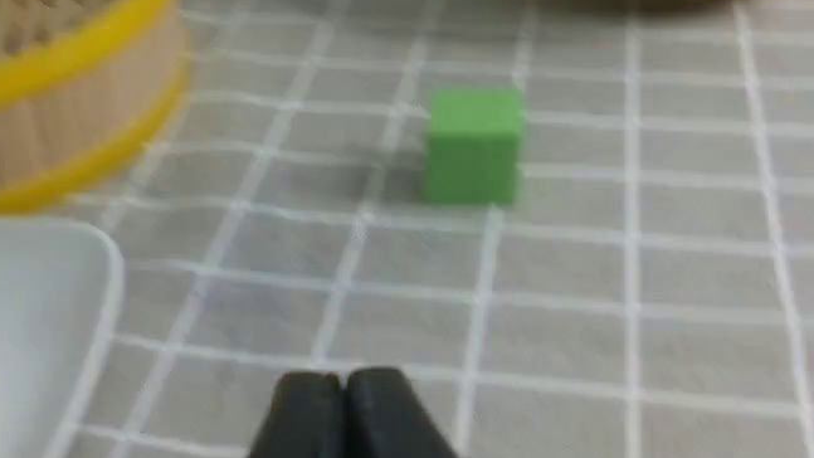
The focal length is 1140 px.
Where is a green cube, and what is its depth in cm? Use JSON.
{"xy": [474, 116], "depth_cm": 42.7}
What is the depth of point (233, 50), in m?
0.558
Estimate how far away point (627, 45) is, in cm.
53.5
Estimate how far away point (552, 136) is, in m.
0.475
